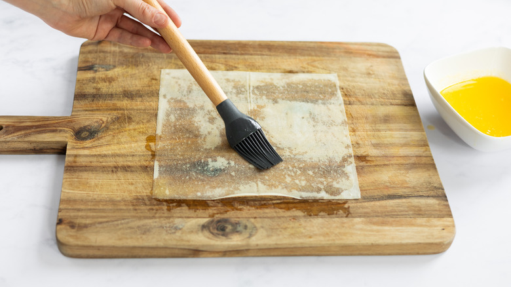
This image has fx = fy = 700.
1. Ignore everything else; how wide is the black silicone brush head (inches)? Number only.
1.4
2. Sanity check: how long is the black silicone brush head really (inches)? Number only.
3.3
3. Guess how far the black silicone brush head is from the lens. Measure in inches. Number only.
28.7
